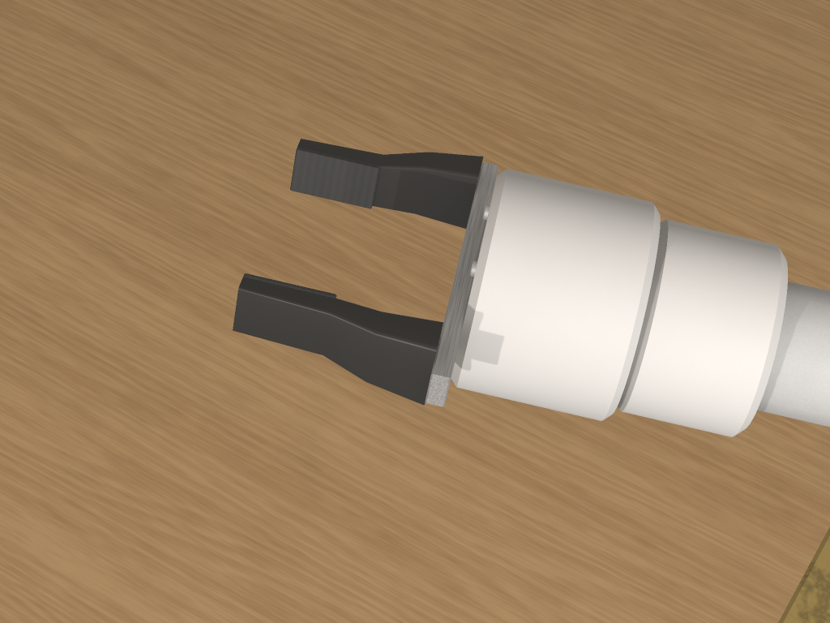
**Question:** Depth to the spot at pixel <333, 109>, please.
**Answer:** 2.13 m.

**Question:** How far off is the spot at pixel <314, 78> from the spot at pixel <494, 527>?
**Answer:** 0.65 m.

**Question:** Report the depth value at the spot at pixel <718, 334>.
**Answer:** 0.54 m.

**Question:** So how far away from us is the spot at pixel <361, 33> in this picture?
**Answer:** 2.20 m.

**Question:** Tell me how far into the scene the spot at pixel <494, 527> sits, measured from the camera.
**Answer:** 1.80 m.

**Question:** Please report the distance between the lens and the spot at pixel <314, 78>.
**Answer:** 2.16 m.

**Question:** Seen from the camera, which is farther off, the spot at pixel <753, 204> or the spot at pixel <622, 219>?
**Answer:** The spot at pixel <753, 204>.

